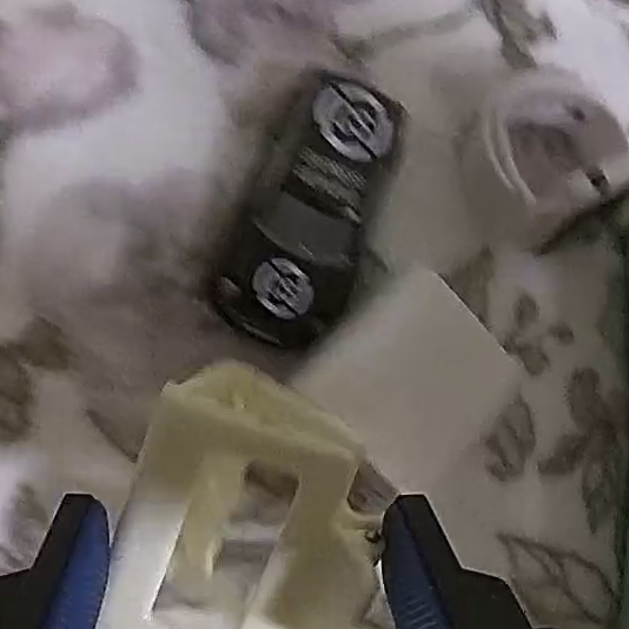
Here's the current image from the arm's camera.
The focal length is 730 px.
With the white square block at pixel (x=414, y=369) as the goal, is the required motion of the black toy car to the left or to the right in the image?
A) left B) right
B
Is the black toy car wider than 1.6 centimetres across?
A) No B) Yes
B
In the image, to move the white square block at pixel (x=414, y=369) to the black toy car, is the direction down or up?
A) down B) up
B
